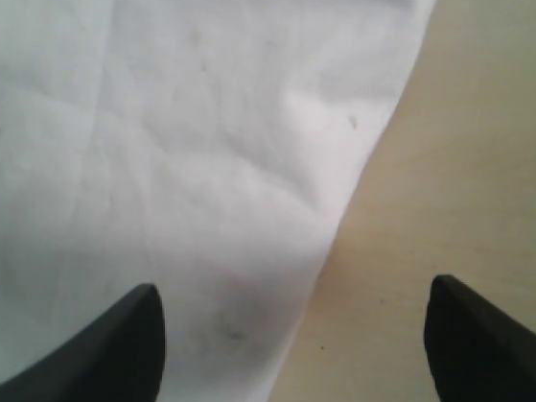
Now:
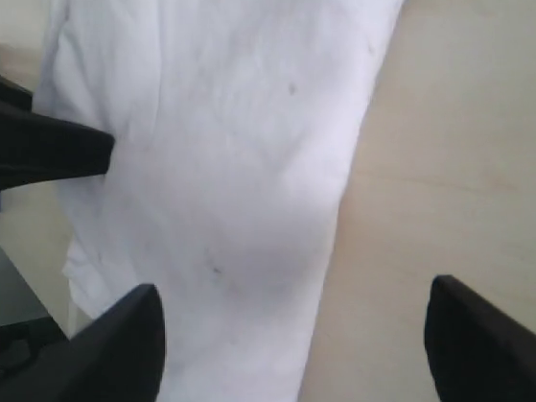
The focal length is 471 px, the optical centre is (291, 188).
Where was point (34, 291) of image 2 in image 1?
out of view
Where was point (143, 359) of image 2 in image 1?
on the gripper
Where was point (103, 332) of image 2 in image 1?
on the gripper
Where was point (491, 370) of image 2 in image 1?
on the gripper
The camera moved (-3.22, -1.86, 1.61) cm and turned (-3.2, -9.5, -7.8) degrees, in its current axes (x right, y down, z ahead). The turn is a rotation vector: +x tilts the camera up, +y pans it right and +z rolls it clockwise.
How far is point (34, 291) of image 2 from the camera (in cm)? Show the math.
Match in image 1: out of view, so can't triangulate
Depth by eye ≈ 53.8 cm
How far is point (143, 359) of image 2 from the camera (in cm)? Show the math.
Match in image 1: it moves with the camera, so can't triangulate
Depth by eye ≈ 10.4 cm
